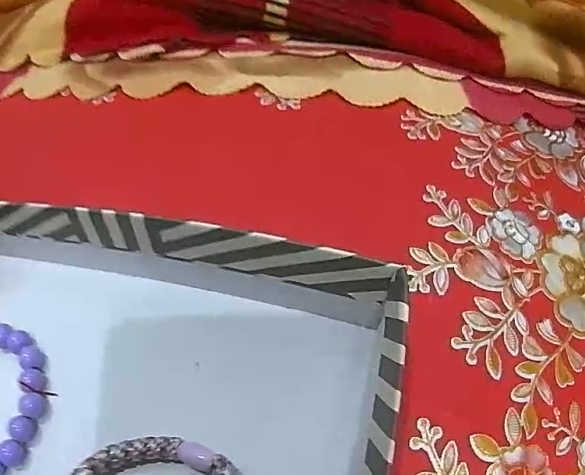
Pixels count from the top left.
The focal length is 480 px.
The camera is separated from the point at (x=451, y=359) by 16.3 centimetres.
The point at (x=366, y=342) lies at roughly 16.1 centimetres from the camera.
The distance between the lens and the point at (x=2, y=214) is 15.8 centimetres.
The camera depth at the point at (x=131, y=470) is 13.0 centimetres.
The point at (x=454, y=242) has a depth from the camera of 19.6 centimetres.
